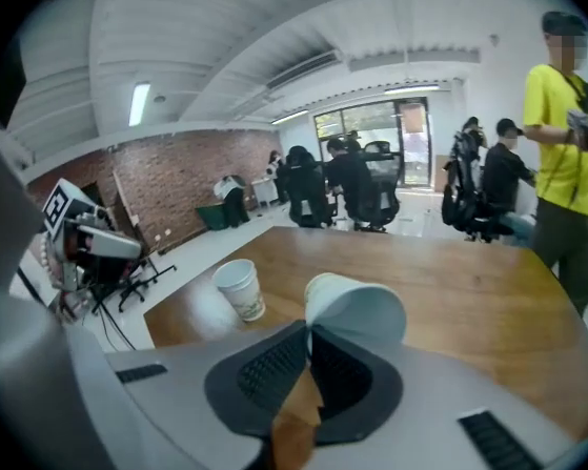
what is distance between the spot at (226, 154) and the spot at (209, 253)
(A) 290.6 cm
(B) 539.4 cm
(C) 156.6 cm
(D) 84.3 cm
(A)

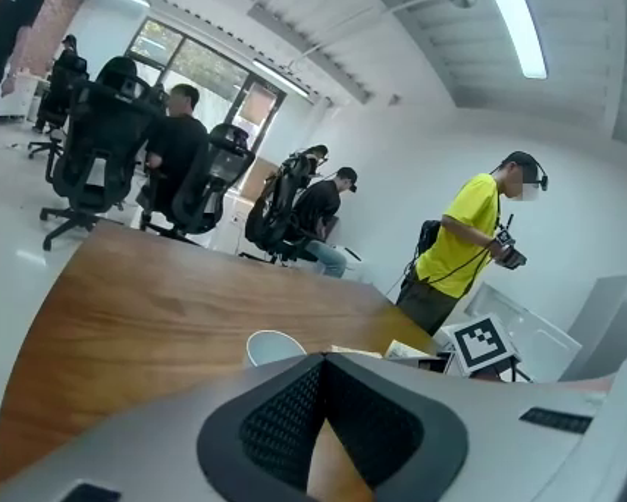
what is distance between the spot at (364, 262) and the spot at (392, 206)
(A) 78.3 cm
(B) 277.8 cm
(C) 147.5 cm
(A)

